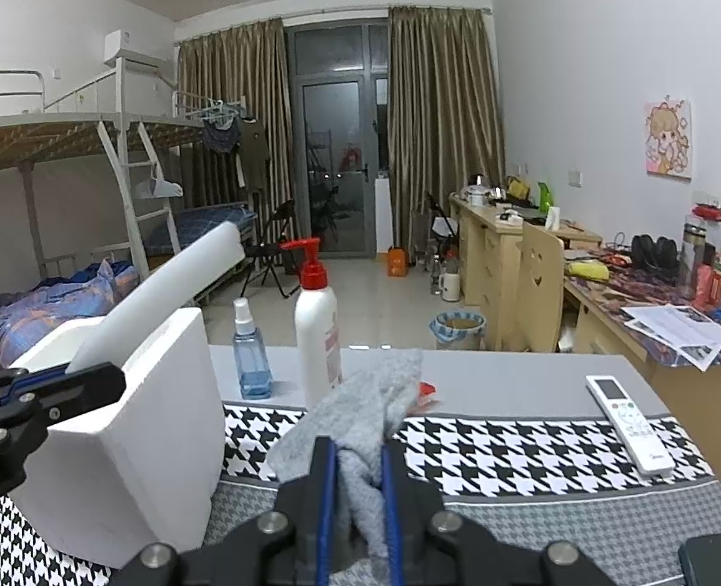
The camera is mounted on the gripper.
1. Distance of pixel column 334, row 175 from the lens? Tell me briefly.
Roughly 3.93 metres.
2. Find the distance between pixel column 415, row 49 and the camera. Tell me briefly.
About 3.24 metres.
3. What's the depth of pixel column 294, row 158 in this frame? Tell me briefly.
Approximately 3.82 metres.
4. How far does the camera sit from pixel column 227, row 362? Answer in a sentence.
That's 0.56 metres.
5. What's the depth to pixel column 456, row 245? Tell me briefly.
3.11 metres.
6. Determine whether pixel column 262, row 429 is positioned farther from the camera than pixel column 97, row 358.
Yes.
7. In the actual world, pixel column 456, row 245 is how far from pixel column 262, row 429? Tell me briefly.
Somewhere around 2.90 metres.
